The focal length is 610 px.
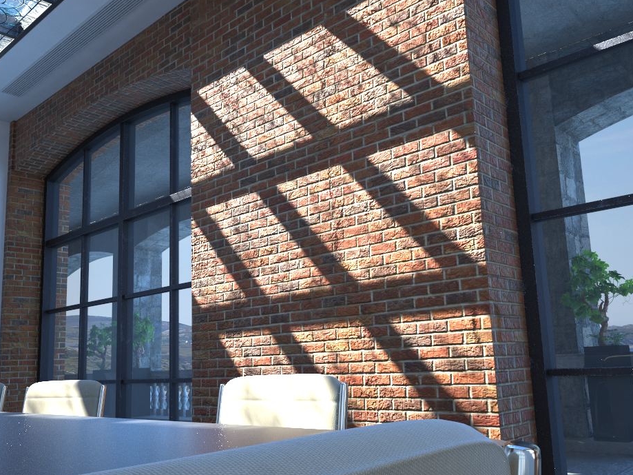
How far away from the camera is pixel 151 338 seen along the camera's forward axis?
5777 millimetres

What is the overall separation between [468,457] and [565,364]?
3.14 m

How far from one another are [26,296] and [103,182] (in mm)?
1750

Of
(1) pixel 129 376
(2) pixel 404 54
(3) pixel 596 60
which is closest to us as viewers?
(3) pixel 596 60

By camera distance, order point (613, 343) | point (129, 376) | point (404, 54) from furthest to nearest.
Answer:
point (129, 376), point (404, 54), point (613, 343)

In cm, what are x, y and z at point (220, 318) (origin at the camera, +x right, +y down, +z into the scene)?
(-68, 57, 434)

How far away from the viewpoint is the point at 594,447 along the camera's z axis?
297cm

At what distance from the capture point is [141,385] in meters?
5.80

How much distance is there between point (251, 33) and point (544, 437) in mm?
3314

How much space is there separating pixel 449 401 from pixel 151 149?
426 cm

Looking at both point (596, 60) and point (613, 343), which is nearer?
point (613, 343)

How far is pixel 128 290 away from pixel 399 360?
12.3 ft

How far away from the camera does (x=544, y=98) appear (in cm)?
339

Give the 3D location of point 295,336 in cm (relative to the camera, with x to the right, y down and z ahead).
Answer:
(-13, 62, 381)

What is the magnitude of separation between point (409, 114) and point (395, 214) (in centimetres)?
56

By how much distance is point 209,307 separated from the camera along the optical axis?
14.6 feet

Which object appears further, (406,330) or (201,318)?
(201,318)

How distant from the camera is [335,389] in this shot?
1688mm

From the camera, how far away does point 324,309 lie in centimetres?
367

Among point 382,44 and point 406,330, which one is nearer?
point 406,330

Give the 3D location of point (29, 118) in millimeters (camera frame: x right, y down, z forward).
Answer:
(-3357, -1390, 7250)

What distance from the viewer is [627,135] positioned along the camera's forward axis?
10.1 feet

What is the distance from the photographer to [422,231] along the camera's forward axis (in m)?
3.26
